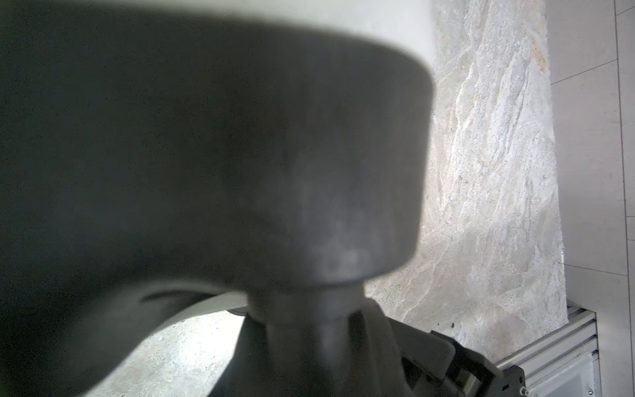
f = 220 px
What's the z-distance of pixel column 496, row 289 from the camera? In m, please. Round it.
0.36 m
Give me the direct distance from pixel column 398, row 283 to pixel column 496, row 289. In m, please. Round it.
0.19 m
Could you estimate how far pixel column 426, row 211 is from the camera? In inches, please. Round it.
12 in
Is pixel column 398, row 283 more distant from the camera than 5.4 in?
yes
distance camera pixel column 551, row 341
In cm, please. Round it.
39 cm
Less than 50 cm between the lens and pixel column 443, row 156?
yes
